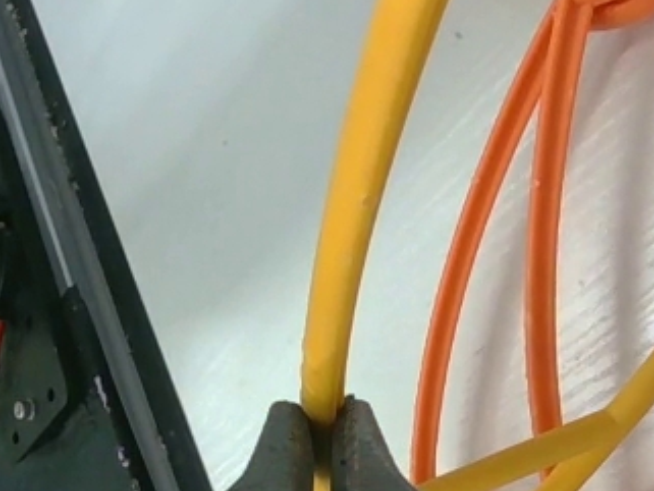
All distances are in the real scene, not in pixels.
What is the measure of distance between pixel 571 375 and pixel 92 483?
0.764 feet

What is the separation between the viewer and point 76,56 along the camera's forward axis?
1.375ft

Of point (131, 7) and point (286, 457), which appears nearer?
point (286, 457)

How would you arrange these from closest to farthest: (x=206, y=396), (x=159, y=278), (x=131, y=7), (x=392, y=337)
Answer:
(x=392, y=337) < (x=206, y=396) < (x=159, y=278) < (x=131, y=7)

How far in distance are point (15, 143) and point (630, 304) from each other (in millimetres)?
336

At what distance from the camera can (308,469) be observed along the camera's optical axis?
0.359 feet

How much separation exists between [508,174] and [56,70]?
0.27 m

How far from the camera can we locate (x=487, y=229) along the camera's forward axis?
0.807 ft

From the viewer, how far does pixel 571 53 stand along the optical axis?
20.4 centimetres

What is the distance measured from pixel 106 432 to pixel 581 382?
220mm

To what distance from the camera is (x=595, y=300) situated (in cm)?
22.2

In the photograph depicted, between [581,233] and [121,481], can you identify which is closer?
[581,233]

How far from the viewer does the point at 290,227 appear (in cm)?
30.4

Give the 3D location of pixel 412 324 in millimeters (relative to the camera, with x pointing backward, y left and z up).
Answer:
(-262, -26, -24)

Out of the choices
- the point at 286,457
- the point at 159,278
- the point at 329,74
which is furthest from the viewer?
the point at 159,278

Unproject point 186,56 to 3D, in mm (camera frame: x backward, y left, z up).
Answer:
(-356, 56, 74)

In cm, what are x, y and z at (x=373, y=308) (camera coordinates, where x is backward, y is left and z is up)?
(-27.4, -1.5, -2.0)

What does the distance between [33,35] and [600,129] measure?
323mm

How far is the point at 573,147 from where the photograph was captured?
0.23 metres

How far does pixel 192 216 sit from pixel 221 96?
4.7 cm

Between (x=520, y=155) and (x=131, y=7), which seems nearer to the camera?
(x=520, y=155)

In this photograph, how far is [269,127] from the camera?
0.32m

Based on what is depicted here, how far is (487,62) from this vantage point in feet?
0.83
